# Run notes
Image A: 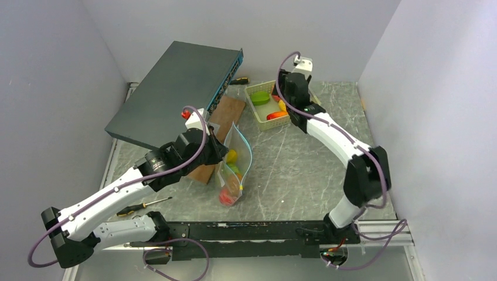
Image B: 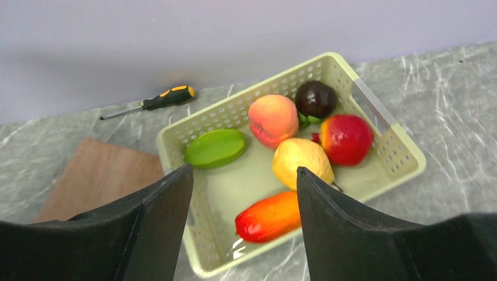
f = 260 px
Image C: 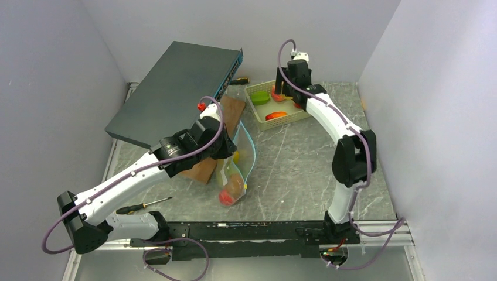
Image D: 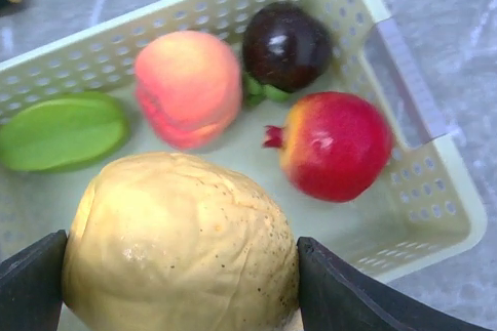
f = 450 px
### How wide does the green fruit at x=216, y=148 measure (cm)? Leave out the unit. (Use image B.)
5.7

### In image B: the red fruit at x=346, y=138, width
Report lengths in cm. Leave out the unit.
7.0

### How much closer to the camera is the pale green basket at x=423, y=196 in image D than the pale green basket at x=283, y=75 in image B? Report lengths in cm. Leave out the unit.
9.0

